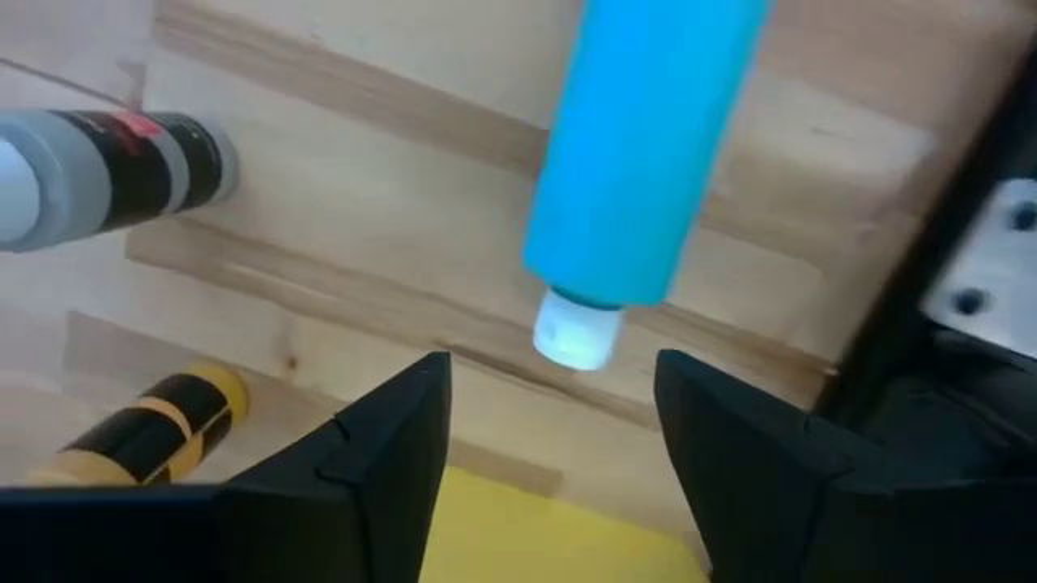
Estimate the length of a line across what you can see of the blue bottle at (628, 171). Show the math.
True size: about 4.8 cm
Edge pixels: (546, 147), (703, 194)
Apparent size = sqrt((703 - 546)^2 + (194 - 147)^2) = 164 px
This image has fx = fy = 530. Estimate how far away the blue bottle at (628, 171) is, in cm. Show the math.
Distance from the camera = focal length * true size / apparent size = 530 * 4.8 / 164 = 15.5 cm
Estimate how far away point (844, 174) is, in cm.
18.3
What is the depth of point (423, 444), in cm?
8.1
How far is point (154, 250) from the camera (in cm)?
20.6
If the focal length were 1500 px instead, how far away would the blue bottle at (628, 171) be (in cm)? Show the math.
Distance from the camera = focal length * true size / apparent size = 1500 * 4.8 / 164 = 43.9 cm
